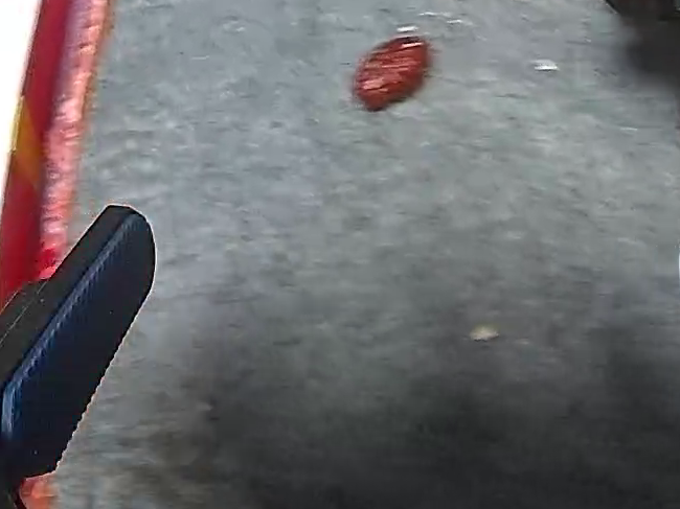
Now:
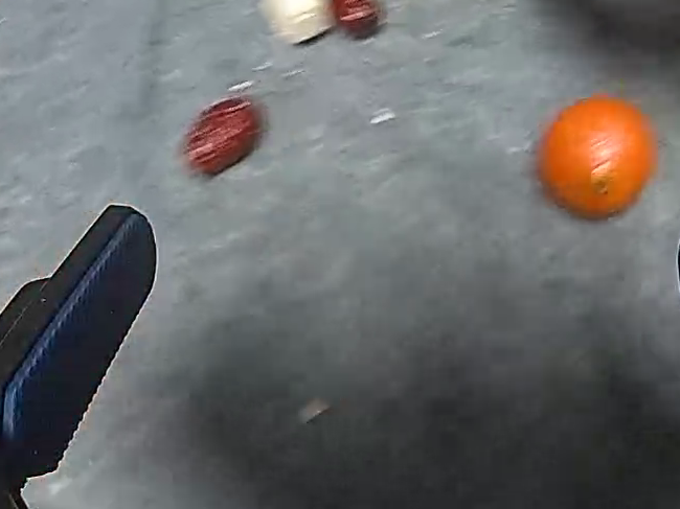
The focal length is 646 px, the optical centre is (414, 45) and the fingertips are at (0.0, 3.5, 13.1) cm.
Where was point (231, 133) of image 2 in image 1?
[401, 70]
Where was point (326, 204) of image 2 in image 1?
[493, 143]
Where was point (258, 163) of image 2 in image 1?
[424, 102]
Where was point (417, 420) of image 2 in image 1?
[575, 354]
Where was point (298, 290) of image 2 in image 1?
[469, 219]
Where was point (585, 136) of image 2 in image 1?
out of view
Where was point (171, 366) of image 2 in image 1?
[334, 289]
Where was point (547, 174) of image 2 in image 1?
out of view
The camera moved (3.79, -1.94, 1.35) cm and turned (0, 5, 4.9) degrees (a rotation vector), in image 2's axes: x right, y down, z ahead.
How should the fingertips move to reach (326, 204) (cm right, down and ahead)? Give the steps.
Same point in image 1: (493, 143)
Lens distortion: small
Without the rotation = (493, 143) rotated by (0, -5, -4.9) degrees = (444, 138)
Parallax in x = 444 - 326 = 118 px
Pixels from centre = 444 - 414 = 30 px
Depth = (focal length * move right - pixels from centre * move ahead) / parallax = (646 * 3.79 - 30 * 1.35) / 118 = (2448.34 - 40.5) / 118 = 2407.84 / 118 = 20.4 cm
Right of the camera ≈ -2.9 cm
Down from the camera ≈ 5.2 cm
Offset = (right, down, depth) - fingertips = (-2.9, 5.2, 20.4) - (0.0, 3.5, 13.1) = (-2.9, 1.7, 7.3) cm
Between the fingers? no
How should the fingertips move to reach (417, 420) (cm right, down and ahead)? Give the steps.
Same point in image 1: (575, 354)
Lens distortion: too large to triangulate
Depth by eye ≈ 14.9 cm
Right of the camera ≈ 0.1 cm
Down from the camera ≈ 9.9 cm
Offset = (right, down, depth) - fingertips = (0.1, 9.9, 14.9) - (0.0, 3.5, 13.1) = (0.1, 6.4, 1.8) cm
Between the fingers? no
